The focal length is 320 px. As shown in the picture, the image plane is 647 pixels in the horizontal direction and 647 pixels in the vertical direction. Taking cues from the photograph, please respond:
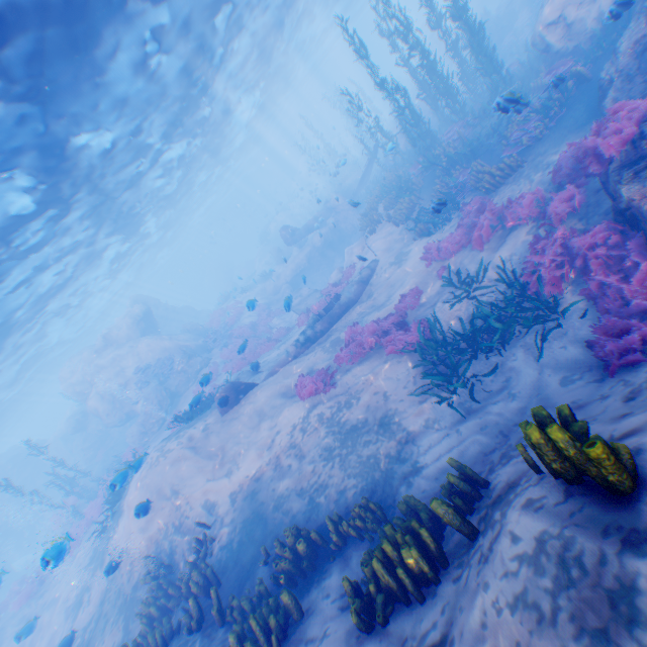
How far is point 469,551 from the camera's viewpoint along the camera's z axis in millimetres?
3992

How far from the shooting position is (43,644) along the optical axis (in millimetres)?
13578

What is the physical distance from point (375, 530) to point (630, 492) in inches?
199

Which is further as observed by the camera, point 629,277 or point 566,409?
point 629,277

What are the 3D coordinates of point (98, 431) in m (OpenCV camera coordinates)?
(-20.36, 9.75, 29.28)

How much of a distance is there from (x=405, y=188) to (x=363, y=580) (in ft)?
58.3

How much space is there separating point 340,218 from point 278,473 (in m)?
22.8

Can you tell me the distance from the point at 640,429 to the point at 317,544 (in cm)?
649

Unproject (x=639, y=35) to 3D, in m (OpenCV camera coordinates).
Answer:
(8.02, -7.30, 8.21)

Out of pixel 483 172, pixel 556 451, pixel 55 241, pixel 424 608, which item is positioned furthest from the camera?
pixel 55 241

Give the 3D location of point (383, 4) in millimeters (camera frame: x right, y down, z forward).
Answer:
(2645, -14027, 14227)

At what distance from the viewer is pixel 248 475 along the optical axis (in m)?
10.4

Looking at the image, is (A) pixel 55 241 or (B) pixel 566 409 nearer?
(B) pixel 566 409

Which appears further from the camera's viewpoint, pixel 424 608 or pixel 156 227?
pixel 156 227

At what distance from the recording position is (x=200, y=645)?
244 inches

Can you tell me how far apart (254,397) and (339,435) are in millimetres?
4828

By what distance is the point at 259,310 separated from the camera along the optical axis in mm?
28031

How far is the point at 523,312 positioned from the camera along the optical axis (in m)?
7.81

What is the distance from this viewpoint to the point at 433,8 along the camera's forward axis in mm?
15664

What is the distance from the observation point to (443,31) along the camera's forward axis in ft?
54.8

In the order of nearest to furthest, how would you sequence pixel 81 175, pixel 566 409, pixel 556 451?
pixel 556 451, pixel 566 409, pixel 81 175

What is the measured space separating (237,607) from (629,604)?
7231mm

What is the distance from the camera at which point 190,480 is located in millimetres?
11266
